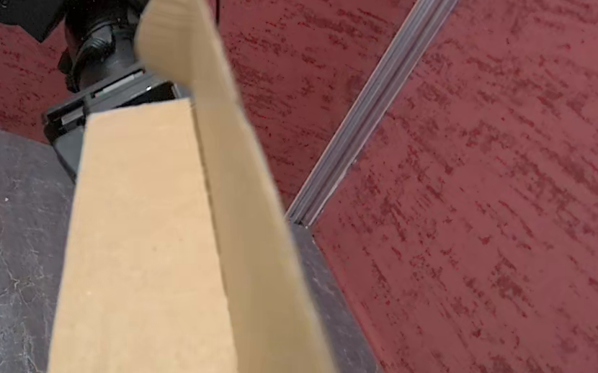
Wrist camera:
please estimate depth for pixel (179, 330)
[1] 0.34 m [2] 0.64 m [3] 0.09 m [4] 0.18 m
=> 3
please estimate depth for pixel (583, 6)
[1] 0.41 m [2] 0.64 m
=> 2
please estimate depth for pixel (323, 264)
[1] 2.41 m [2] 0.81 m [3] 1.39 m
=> 2
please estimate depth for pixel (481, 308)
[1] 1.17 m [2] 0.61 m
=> 2
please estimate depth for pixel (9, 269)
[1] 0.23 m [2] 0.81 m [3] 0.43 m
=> 3
